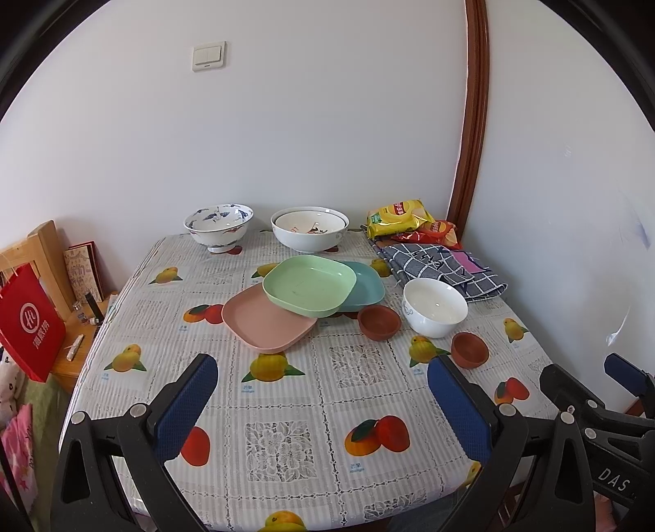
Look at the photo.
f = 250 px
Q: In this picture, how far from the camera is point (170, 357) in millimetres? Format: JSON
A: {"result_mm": 329}
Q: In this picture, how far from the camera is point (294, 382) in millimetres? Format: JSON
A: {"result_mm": 325}
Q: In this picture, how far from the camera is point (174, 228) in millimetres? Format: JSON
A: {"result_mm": 660}
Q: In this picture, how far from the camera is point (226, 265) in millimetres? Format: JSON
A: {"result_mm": 544}
